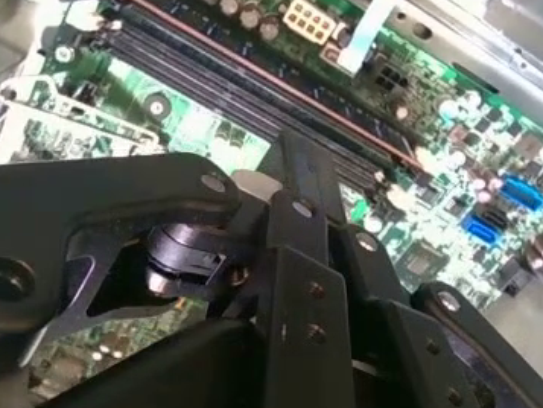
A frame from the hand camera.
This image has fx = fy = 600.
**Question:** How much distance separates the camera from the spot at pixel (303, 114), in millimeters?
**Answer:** Somewhere near 258 mm.

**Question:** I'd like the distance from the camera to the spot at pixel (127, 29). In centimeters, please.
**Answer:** 24 cm, roughly.

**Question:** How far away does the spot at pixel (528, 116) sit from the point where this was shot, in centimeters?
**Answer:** 26 cm or so.

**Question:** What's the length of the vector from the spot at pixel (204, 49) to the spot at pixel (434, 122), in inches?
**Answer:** They're about 4 in apart.

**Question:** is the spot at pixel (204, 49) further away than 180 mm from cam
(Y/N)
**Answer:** Y

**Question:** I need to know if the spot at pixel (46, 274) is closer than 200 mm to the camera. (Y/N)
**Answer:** Y

